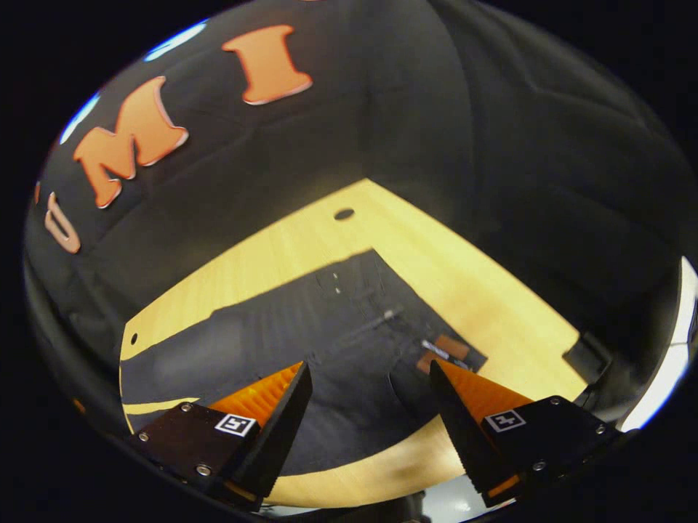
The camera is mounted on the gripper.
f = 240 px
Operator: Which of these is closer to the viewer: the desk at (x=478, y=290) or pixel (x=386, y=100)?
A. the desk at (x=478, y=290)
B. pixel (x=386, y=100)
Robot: A
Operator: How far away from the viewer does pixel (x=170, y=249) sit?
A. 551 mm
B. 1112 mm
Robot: A
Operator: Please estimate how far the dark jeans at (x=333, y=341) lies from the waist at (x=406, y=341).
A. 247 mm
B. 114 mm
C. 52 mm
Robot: B
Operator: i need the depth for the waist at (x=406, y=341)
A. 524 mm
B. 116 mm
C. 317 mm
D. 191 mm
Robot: C
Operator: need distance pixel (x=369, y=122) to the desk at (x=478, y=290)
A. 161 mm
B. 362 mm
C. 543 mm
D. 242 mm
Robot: C
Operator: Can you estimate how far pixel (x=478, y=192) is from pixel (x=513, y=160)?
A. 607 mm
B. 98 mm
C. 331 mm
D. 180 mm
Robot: D
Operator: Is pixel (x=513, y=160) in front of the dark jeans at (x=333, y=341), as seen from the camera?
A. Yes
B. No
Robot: B
